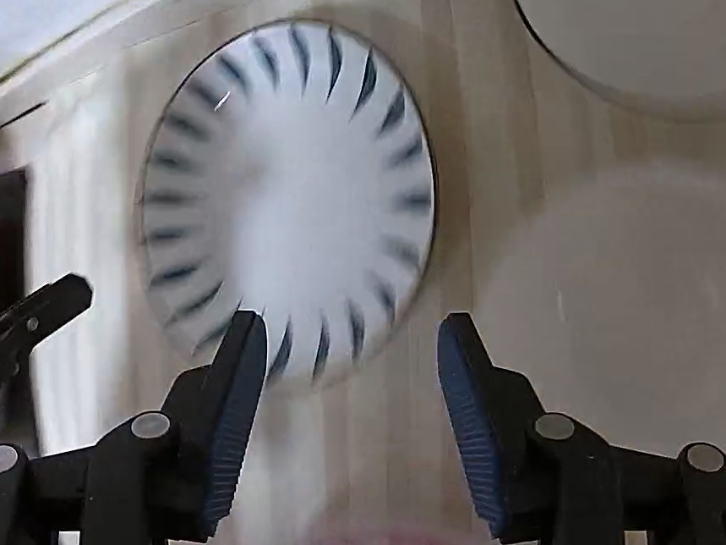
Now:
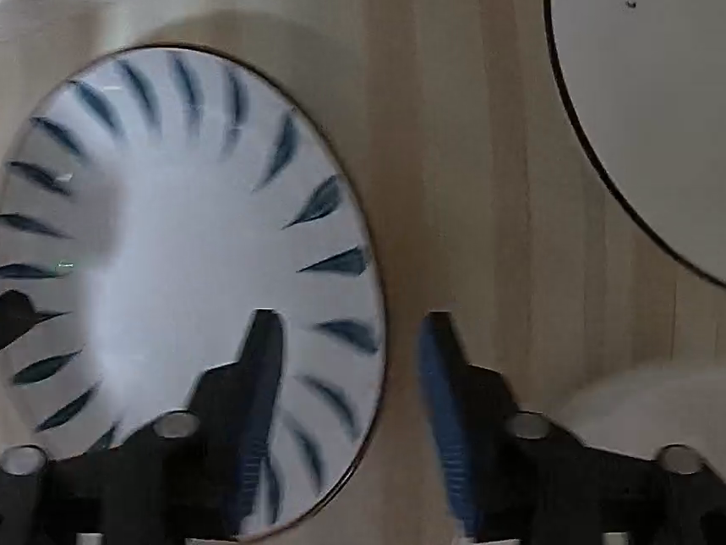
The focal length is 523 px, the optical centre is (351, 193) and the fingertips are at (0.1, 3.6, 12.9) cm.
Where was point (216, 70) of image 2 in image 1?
[322, 39]
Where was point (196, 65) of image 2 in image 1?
[308, 37]
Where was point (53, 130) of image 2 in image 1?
[199, 95]
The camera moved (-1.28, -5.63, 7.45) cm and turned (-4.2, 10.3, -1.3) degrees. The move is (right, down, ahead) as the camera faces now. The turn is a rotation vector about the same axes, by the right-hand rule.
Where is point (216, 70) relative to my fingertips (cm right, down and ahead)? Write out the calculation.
In image 1: (322, 39)
Lens distortion: small
Without the rotation = (322, 39) rotated by (4.2, -10.3, 1.3) degrees = (228, -10)
Shift in y = -10 − 70 = -80 px
Pixels from centre = -10 − 193 = -203 px
Depth = (focal length × move down − pixels from centre × move ahead) / shift = (523 × (-5.63) − (-203) × 7.45) / (-80) = (-2944.49 − (-1512.35)) / (-80) = -1432.14 / (-80) = 17.9 cm
Right of the camera ≈ -4.8 cm
Down from the camera ≈ -4.4 cm
Offset = (right, down, depth) − fingertips = (-4.8, -4.4, 17.9) − (0.1, 3.6, 12.9) = (-4.9, -8.0, 5.0) cm
Between the fingers? no
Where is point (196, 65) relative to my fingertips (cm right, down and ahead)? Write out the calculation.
In image 1: (308, 37)
Lens distortion: small
Without the rotation = (308, 37) rotated by (4.2, -10.3, 1.3) degrees = (213, -14)
Shift in y = -14 − 65 = -79 px
Pixels from centre = -14 − 193 = -207 px
Depth = (focal length × move down − pixels from centre × move ahead) / shift = (523 × (-5.63) − (-207) × 7.45) / (-79) = (-2944.49 − (-1542.15)) / (-79) = -1402.34 / (-79) = 17.8 cm
Right of the camera ≈ -5.5 cm
Down from the camera ≈ -4.6 cm
Offset = (right, down, depth) − fingertips = (-5.5, -4.6, 17.8) − (0.1, 3.6, 12.9) = (-5.6, -8.2, 4.9) cm
Between the fingers? no
